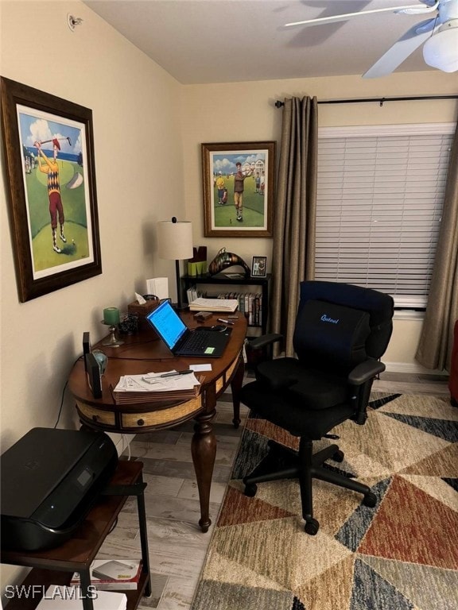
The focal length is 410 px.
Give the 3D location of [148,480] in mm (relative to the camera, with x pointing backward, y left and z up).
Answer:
(-2295, 453, -989)

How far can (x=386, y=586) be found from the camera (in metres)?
1.66

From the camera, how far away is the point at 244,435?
2.70 m

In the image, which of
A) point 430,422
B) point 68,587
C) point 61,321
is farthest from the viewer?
point 430,422

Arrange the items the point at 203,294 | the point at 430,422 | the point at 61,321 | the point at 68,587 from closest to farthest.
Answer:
the point at 68,587, the point at 61,321, the point at 430,422, the point at 203,294

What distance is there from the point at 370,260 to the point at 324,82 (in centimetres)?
148

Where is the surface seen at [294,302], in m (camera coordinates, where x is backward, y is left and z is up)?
(-3.44, -0.55, 0.02)

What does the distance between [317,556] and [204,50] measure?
286cm

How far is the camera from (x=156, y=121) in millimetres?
2879

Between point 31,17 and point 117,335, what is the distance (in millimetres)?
1432

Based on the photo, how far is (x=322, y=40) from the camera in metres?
2.42

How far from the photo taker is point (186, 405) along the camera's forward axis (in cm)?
163

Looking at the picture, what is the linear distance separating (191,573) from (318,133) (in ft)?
10.2

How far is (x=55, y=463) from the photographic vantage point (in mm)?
1271

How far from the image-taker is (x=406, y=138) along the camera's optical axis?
10.7ft

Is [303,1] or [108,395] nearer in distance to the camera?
[108,395]

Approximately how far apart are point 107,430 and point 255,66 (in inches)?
103

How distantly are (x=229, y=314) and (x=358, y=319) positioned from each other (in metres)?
0.84

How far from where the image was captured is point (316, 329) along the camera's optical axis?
7.49 feet

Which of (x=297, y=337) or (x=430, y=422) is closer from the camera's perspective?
(x=297, y=337)

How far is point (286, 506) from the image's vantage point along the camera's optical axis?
6.87 feet

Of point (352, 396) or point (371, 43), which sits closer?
point (352, 396)

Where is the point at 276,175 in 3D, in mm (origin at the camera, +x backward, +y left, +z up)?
(-3377, -391, 1074)
